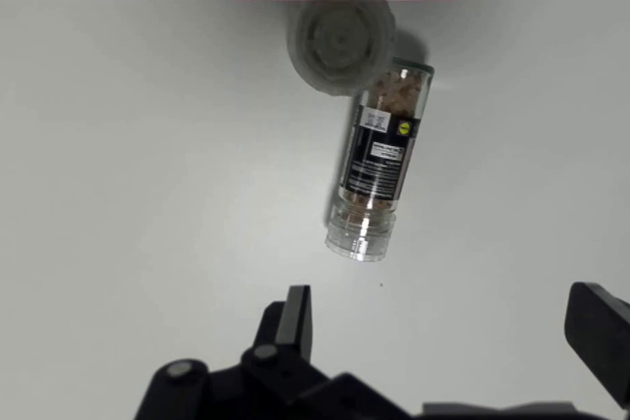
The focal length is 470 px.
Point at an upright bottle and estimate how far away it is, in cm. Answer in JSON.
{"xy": [341, 44], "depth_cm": 19.6}
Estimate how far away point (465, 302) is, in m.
0.393
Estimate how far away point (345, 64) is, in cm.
19.9
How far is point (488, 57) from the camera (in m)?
0.324
